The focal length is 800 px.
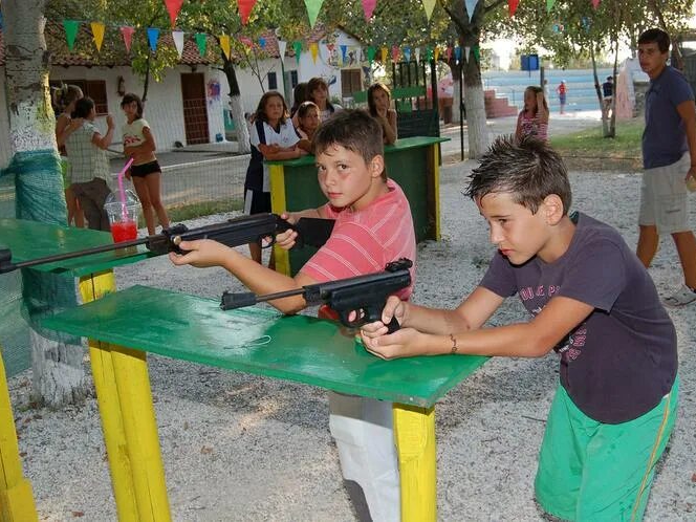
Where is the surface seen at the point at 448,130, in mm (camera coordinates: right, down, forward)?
(3289, -4286, 26084)

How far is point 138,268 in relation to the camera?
795 centimetres

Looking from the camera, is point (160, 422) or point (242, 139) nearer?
point (160, 422)

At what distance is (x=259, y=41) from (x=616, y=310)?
22.1m

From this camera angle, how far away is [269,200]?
712 centimetres

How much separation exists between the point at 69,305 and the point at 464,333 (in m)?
2.91

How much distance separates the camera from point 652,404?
83.9 inches

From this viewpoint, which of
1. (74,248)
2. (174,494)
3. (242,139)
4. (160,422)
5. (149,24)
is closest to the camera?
(74,248)

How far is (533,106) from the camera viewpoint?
31.7 feet

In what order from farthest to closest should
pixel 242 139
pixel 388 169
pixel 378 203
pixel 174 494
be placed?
pixel 242 139 → pixel 388 169 → pixel 174 494 → pixel 378 203

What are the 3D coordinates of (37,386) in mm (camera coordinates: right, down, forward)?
(-1755, 708, 4516)

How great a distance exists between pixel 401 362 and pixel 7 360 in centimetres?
339

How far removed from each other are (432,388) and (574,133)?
20910 mm

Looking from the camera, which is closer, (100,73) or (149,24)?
(149,24)

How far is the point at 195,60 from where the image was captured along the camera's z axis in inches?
1034

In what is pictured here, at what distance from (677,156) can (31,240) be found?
13.2ft

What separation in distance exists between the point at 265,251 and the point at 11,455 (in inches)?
210

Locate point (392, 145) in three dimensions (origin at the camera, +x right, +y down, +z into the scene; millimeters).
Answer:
(420, -1090, 7479)

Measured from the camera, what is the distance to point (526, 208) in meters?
1.98

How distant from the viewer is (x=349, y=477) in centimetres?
255

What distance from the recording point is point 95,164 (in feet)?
25.7

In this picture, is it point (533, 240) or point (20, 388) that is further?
point (20, 388)

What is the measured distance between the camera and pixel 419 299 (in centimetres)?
615
